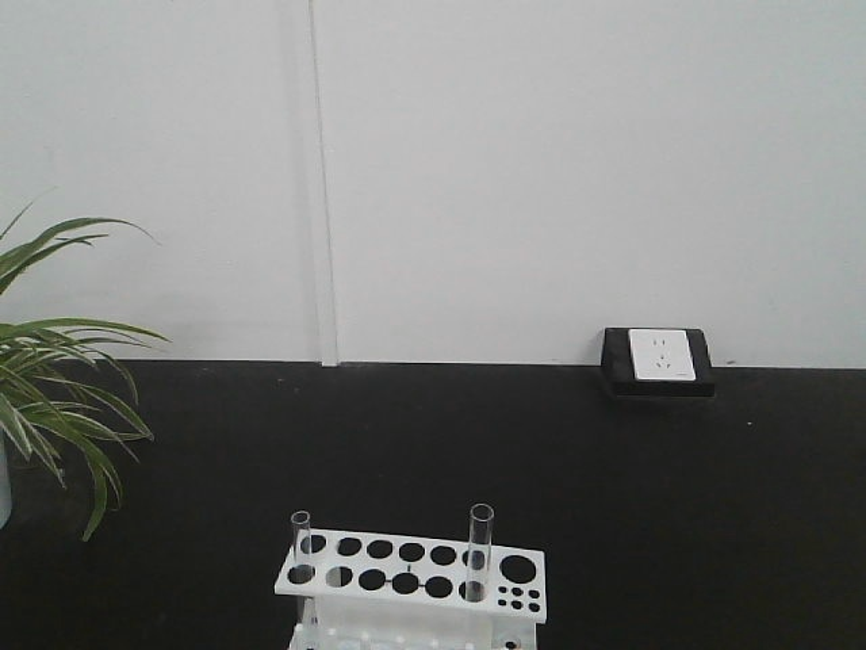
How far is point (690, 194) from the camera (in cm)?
95.5
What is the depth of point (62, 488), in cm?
80.2
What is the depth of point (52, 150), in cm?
94.6
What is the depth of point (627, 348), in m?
0.99
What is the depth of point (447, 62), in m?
0.88
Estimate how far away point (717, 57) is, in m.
0.88
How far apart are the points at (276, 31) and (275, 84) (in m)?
0.07
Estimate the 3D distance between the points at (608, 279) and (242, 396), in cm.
57.4
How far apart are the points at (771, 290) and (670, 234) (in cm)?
18.3
